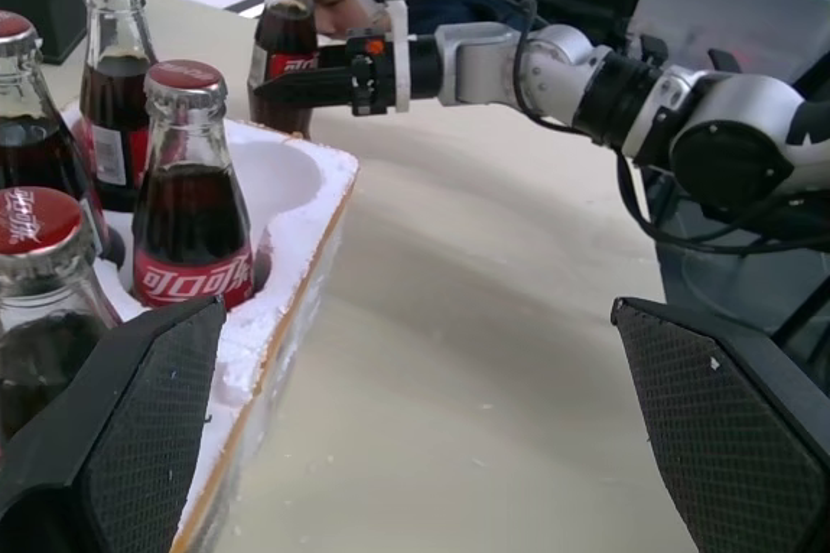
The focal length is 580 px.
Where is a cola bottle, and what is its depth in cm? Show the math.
Location: (192, 251)
Edges: (143, 184), (237, 184)
Span in the image = 237 − 143 = 94 px
Real span ≈ 3.6 cm
Depth = focal length × real span / span in the image = 580 × 3.6 / 94 = 22.2 cm
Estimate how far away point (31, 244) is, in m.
0.131
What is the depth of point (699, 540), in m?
0.077
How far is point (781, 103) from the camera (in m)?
0.334
